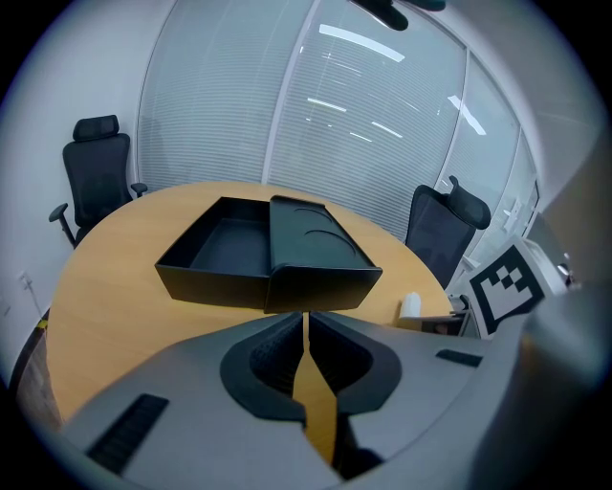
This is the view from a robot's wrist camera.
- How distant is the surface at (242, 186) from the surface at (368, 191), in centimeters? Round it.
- 70 centimeters
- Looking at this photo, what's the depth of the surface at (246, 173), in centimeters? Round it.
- 74 centimeters
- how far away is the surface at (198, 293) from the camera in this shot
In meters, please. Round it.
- 0.14 meters
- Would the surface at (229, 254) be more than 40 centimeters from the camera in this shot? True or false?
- False
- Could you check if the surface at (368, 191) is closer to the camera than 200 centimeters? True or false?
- True
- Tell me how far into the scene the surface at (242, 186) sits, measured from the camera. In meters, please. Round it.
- 0.61 meters
